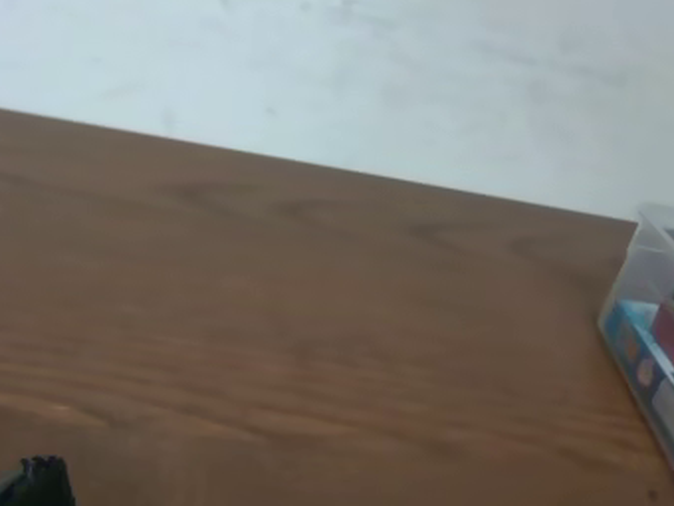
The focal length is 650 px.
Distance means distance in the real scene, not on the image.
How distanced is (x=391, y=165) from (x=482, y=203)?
98 mm

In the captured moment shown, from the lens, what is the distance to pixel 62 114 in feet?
1.883

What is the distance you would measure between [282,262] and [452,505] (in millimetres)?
212

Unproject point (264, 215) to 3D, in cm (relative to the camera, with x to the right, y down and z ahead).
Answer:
(-5.7, -3.0, 51.5)

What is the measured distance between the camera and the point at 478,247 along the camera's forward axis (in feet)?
1.809

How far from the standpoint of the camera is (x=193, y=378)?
1.138 feet

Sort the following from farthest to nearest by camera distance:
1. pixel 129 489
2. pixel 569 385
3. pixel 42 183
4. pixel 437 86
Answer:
pixel 437 86 > pixel 42 183 > pixel 569 385 > pixel 129 489

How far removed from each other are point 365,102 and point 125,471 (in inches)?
15.70

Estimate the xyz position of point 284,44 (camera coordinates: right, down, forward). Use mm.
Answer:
(-45, -179, 557)

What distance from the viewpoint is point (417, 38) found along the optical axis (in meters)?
0.563

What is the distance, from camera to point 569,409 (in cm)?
39.3

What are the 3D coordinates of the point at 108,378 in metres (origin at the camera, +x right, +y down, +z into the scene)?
(-0.117, 0.064, 0.334)

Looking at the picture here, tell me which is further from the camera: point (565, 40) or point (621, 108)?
point (621, 108)

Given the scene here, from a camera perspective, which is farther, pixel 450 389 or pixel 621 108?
pixel 621 108

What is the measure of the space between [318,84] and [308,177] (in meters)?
0.083

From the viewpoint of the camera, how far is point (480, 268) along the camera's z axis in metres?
0.518

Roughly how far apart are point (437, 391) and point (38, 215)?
0.955ft

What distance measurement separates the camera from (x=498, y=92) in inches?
23.40

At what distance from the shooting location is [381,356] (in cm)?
39.8

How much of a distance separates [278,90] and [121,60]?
13.4cm

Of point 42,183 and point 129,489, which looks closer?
point 129,489

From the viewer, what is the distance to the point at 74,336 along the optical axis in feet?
1.162

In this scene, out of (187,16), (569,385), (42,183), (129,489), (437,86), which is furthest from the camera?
(437,86)
